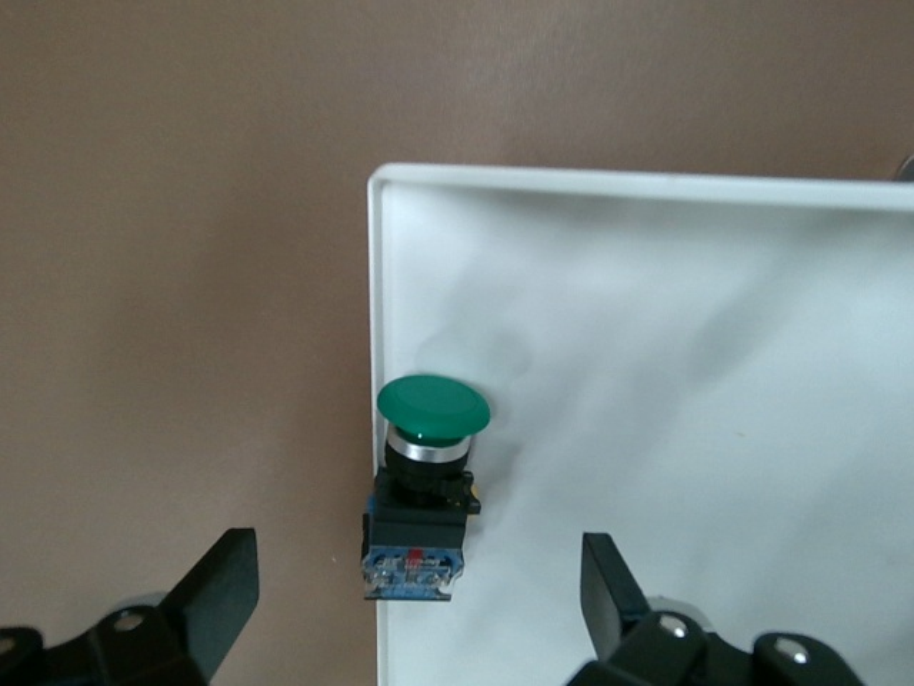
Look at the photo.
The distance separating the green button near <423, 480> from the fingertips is 0.9 inches.
